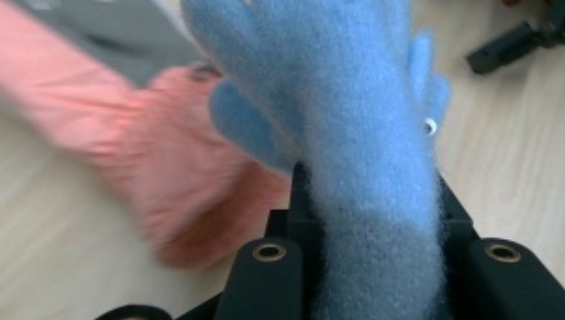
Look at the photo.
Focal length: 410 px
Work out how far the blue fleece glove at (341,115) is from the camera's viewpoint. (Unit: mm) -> 78 mm
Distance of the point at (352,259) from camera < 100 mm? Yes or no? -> Yes
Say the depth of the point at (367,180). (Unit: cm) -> 7.6 cm
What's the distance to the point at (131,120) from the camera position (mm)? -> 177 mm
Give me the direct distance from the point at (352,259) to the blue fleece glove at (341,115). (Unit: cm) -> 2.7 cm
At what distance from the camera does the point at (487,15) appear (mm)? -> 291 mm
